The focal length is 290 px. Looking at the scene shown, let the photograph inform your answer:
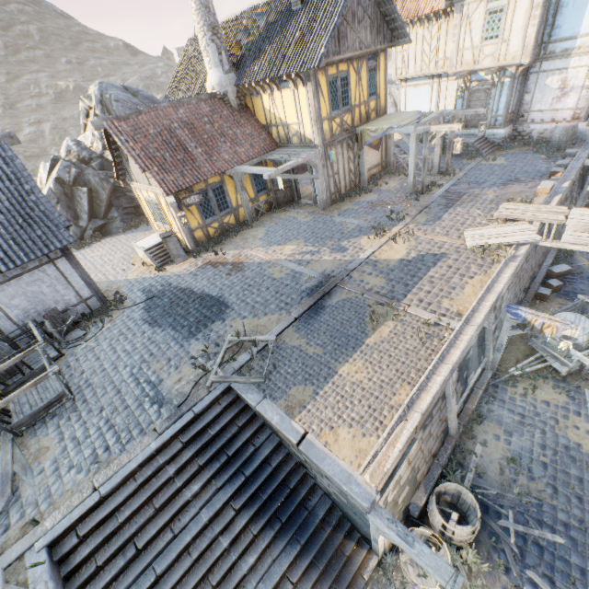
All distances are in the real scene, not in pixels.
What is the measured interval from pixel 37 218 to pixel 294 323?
8773 millimetres

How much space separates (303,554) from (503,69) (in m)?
22.7

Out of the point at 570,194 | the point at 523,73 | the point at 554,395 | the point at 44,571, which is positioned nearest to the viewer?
the point at 44,571

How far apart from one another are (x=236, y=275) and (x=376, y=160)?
11.3m

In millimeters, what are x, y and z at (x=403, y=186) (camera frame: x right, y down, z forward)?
(5801, -5752, 15664)

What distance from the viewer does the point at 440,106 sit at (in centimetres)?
2012

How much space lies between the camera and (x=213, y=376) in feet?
25.1

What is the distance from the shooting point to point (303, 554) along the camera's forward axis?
6.52 m

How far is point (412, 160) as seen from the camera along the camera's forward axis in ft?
45.0

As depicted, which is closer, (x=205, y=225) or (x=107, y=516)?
(x=107, y=516)

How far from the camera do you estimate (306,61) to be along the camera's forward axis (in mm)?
11336

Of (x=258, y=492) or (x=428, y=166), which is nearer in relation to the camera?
(x=258, y=492)

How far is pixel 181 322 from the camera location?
32.9 feet

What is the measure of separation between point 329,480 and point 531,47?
20913 millimetres

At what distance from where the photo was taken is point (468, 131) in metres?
18.1

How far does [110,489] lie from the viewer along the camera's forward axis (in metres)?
6.07

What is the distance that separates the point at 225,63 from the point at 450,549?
762 inches

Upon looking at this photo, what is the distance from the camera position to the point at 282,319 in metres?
9.17

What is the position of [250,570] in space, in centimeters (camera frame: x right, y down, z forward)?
(-92, 581, 621)

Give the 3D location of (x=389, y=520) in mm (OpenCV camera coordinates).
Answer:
(1636, 3881, 5059)

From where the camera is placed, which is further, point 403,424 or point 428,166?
point 428,166

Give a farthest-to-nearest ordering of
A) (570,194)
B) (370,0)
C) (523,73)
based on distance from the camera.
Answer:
(523,73), (570,194), (370,0)

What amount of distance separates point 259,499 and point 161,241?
1170 cm
